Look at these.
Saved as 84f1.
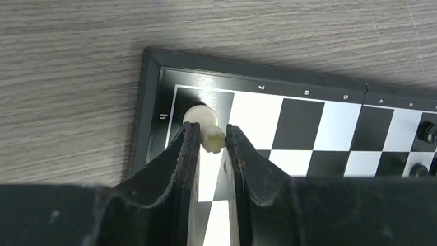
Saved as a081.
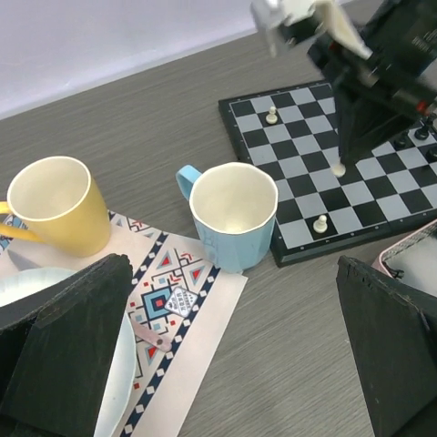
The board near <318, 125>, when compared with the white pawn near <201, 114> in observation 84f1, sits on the right.
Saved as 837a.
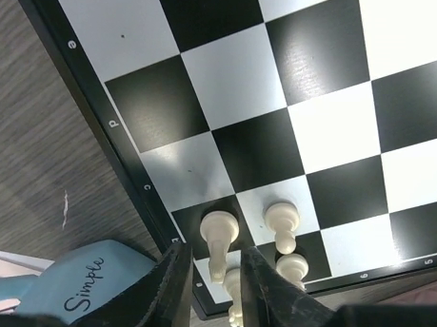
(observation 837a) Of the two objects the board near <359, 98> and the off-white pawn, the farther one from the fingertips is the board.
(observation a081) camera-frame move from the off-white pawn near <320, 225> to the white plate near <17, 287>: 0.326 meters left, 0.064 meters down and 0.045 meters back
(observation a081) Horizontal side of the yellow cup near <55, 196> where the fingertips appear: right
